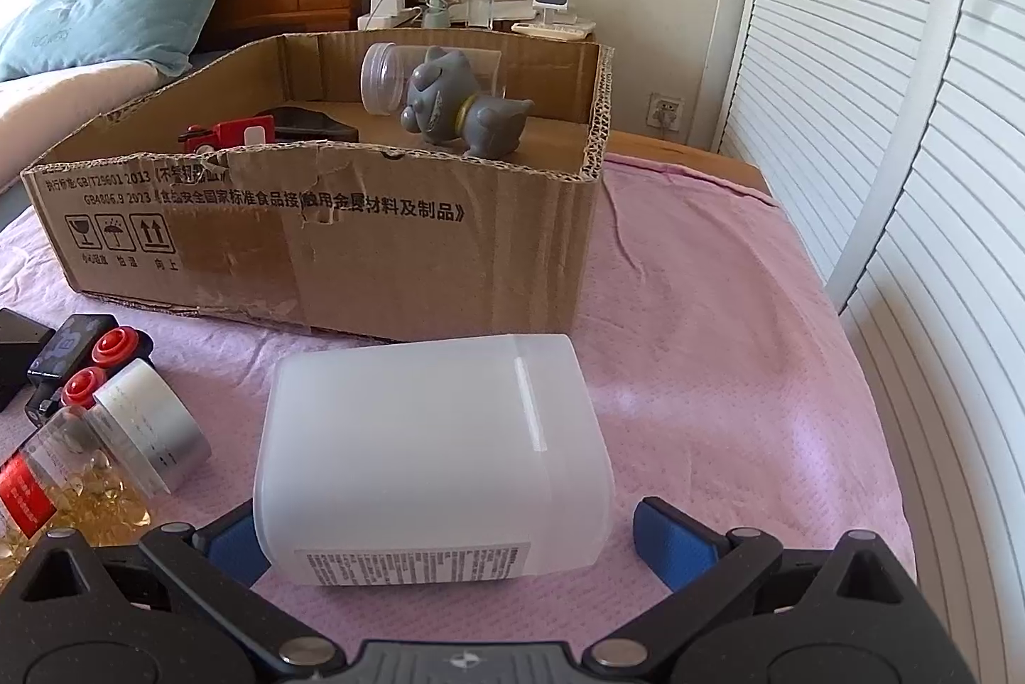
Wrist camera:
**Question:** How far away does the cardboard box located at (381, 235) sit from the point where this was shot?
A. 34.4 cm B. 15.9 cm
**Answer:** B

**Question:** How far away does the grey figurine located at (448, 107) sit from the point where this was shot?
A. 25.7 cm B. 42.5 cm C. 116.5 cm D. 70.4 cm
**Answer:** A

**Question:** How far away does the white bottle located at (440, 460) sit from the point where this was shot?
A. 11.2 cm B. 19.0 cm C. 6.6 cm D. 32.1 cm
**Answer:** A

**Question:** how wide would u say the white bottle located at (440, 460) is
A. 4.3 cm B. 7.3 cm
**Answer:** B

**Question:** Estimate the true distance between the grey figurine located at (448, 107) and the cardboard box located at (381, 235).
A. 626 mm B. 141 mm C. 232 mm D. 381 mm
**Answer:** B

